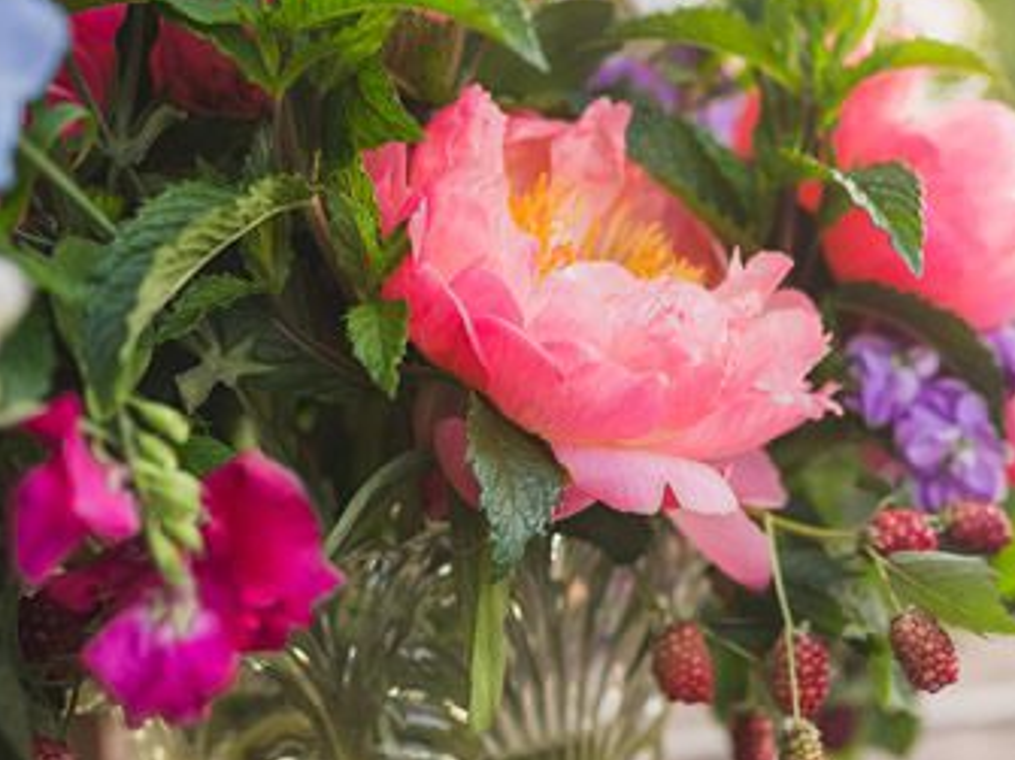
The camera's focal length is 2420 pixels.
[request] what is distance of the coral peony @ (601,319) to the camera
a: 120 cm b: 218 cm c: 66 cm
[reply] c: 66 cm
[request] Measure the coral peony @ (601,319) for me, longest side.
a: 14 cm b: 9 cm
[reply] a: 14 cm
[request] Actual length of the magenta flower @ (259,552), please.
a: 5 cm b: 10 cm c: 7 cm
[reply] a: 5 cm
